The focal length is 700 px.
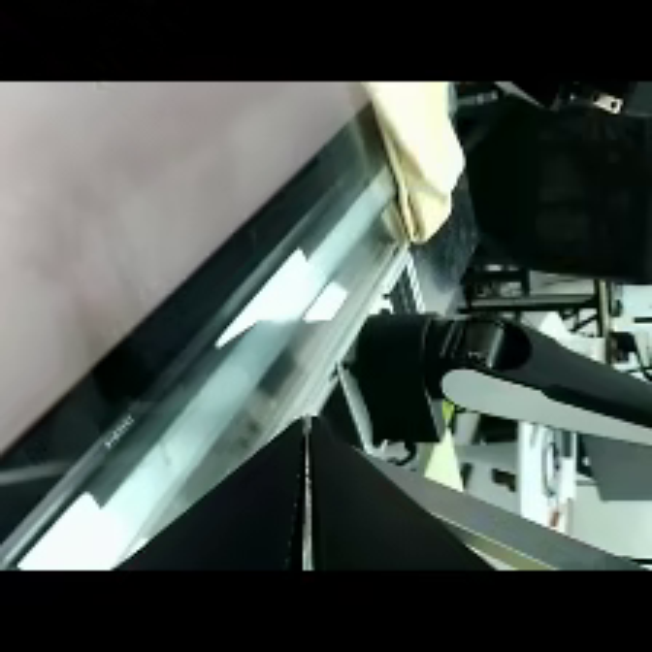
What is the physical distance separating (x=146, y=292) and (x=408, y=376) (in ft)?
0.974

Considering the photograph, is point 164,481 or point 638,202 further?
point 638,202

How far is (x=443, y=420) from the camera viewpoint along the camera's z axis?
72.4 cm

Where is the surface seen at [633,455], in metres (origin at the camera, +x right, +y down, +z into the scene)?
(0.723, 0.260, 1.535)

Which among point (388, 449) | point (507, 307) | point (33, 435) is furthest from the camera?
point (507, 307)

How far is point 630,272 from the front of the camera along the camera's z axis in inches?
59.10

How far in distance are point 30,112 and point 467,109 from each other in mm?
1408

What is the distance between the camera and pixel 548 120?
1475mm

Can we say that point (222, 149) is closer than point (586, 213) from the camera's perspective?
Yes

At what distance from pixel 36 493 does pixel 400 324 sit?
40.3cm

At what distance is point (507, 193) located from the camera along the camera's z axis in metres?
1.583

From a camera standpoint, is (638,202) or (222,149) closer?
(222,149)

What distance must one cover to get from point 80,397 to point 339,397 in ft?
0.997

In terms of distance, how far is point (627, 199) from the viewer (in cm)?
144.1

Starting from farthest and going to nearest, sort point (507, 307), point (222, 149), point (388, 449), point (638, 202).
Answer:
point (507, 307), point (638, 202), point (388, 449), point (222, 149)

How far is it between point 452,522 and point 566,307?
8.912ft

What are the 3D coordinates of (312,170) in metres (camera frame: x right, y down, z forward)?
(0.009, -0.166, 0.694)

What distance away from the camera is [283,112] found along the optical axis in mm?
641

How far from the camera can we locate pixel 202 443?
0.516m

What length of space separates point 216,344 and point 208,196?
0.115 meters

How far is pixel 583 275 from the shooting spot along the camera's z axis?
1571 millimetres

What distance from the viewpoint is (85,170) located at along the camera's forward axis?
429mm

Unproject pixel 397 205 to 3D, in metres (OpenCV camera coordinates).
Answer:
(0.116, -0.164, 0.865)
